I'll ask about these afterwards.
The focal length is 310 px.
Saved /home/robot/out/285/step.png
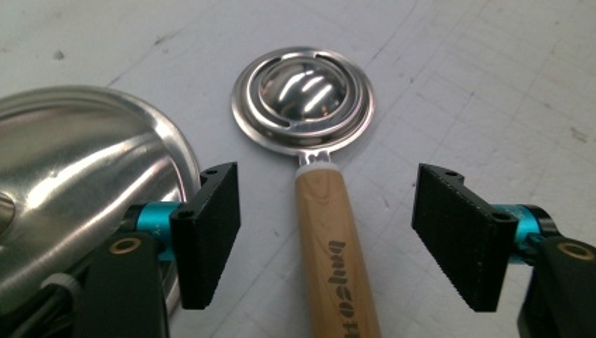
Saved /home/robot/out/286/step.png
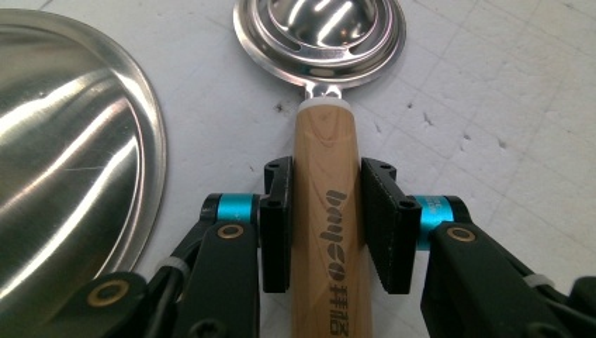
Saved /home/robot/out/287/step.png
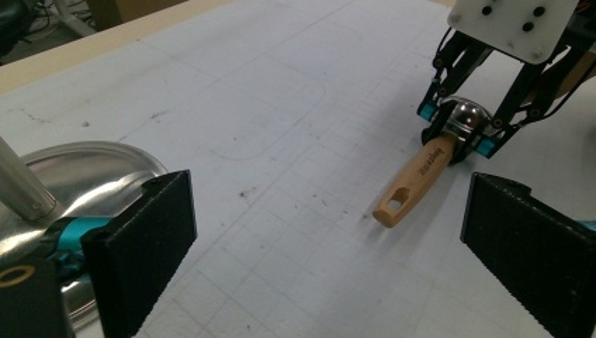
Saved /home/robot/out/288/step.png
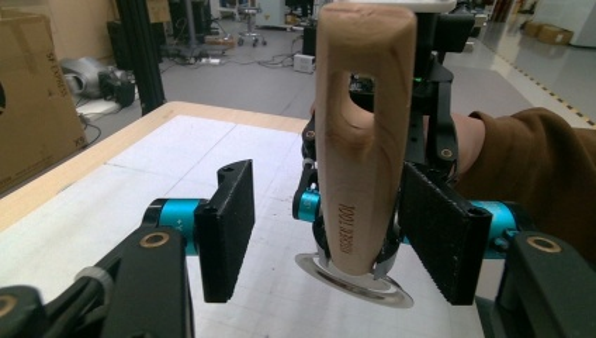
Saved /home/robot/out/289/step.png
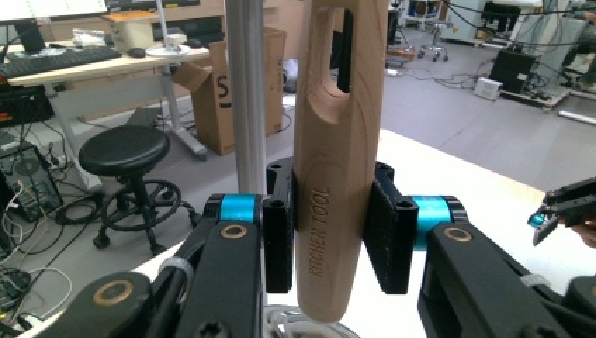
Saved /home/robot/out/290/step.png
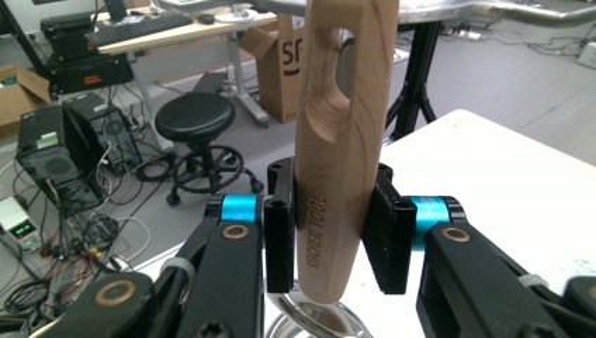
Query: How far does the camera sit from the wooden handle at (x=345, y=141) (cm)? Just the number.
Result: 8.1
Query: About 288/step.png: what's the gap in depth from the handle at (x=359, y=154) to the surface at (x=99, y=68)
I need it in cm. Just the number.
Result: 209.8
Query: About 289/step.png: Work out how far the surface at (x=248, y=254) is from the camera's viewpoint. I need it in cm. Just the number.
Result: 6.4
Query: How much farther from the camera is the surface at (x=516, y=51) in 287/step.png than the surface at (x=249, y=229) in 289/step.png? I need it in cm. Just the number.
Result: 7.8
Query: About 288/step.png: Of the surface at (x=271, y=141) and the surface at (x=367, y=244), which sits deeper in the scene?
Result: surface at (x=271, y=141)
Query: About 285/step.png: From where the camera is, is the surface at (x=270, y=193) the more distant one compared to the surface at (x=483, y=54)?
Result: nope
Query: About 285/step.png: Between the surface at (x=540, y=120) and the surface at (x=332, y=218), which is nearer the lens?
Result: surface at (x=332, y=218)
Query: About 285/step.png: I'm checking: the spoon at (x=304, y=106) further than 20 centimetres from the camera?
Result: nope
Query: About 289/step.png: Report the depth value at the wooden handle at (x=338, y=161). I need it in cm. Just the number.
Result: 8.5
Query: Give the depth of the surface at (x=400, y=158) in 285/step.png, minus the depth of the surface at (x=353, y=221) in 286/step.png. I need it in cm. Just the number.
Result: 7.0
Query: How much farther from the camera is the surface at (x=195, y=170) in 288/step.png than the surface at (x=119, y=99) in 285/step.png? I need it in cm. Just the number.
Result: 29.8
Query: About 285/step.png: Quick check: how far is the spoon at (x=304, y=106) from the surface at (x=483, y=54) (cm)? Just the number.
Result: 11.8
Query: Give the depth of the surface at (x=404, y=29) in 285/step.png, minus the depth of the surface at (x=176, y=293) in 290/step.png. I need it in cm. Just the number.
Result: 12.6
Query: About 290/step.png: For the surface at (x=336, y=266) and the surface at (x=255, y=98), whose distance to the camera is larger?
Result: surface at (x=255, y=98)
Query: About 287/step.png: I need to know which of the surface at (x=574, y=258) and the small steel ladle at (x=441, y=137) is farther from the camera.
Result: small steel ladle at (x=441, y=137)
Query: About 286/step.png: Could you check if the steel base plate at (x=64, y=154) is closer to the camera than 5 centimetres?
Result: nope
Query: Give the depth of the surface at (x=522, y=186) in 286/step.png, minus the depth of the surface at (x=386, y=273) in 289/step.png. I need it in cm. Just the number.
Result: 3.3
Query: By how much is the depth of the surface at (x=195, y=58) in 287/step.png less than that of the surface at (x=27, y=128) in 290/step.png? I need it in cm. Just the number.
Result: 95.4
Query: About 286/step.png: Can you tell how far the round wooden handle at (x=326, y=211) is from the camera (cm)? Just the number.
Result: 8.1
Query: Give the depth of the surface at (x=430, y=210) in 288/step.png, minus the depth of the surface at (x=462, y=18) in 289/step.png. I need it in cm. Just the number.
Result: -433.6
